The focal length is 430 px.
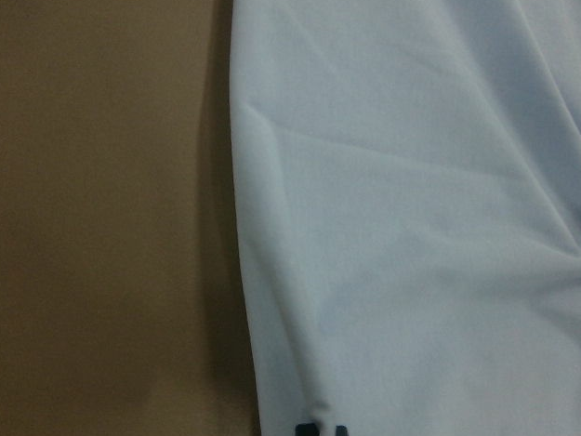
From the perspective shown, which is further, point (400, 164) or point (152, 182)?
point (400, 164)

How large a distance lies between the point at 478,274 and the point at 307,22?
0.486ft

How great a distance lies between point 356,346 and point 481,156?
0.122 metres

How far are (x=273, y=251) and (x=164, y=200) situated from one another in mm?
47

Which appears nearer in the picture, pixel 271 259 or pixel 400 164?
pixel 271 259

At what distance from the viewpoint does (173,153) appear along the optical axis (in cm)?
17.0

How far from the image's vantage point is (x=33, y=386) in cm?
14.4

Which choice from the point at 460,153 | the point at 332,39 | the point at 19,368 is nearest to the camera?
the point at 19,368

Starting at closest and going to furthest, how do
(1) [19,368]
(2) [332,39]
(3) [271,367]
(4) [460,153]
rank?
1. (1) [19,368]
2. (3) [271,367]
3. (2) [332,39]
4. (4) [460,153]

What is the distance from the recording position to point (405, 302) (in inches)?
8.06

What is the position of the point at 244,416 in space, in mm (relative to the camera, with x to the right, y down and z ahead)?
(-18, 78, 171)

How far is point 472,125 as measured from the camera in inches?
9.06

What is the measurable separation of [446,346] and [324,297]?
7.3cm

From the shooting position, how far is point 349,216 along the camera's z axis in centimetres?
19.9

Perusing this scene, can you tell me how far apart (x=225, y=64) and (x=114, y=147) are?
58 millimetres

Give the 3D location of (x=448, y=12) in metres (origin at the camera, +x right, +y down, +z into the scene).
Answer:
(0.084, -0.110, 0.231)

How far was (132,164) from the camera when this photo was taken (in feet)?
0.534

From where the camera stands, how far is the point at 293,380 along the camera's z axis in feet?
0.548

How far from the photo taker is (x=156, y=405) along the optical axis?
0.159 m

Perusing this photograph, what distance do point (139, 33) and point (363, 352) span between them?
16.3cm

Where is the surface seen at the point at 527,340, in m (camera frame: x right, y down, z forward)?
(0.130, 0.067, 0.236)

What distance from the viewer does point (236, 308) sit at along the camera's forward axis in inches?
6.86

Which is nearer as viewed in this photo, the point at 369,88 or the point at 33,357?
the point at 33,357
